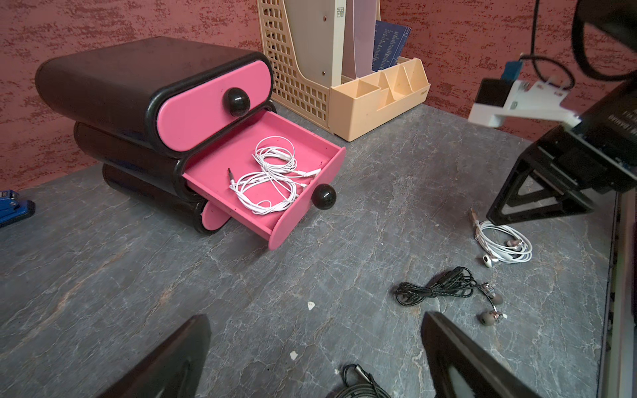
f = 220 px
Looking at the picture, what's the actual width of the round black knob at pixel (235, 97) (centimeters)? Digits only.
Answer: 2.9
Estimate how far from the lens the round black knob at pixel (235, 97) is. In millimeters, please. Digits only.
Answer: 252
